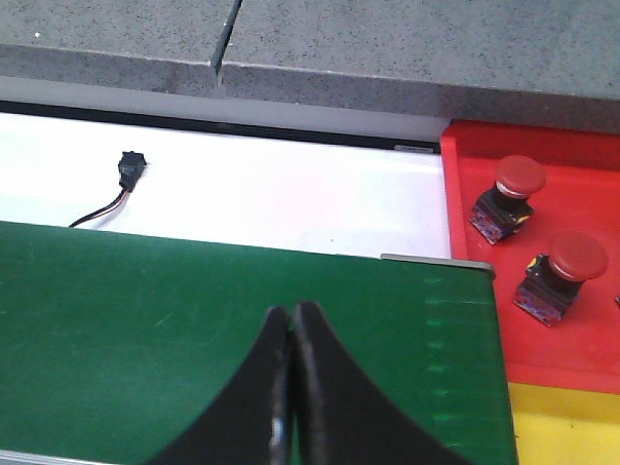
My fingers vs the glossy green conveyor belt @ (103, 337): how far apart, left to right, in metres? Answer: 0.120 metres left, roughly.
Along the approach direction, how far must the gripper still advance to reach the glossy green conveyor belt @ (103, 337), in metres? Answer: 0.170 metres from the fingertips.
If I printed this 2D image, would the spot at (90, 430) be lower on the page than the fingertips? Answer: Yes.
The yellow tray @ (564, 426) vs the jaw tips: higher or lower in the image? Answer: In the image, the yellow tray @ (564, 426) appears lower than the jaw tips.
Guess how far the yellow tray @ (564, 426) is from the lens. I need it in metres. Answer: 0.353 metres or so.
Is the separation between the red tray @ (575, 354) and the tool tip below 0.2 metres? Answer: no
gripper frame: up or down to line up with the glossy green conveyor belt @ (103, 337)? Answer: The gripper should go down.
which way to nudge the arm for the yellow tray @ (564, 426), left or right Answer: I'm going with right.
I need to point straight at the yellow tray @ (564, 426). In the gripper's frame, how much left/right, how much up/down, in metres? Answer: Shift 0.187 metres right and 0.196 metres down.
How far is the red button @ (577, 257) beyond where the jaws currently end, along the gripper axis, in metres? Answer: Looks like 0.217 metres.
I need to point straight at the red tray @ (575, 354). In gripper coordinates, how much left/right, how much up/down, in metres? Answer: Go 0.211 metres right and 0.168 metres down.
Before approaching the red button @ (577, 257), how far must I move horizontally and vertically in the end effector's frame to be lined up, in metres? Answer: Move 0.192 metres right and 0.083 metres down.
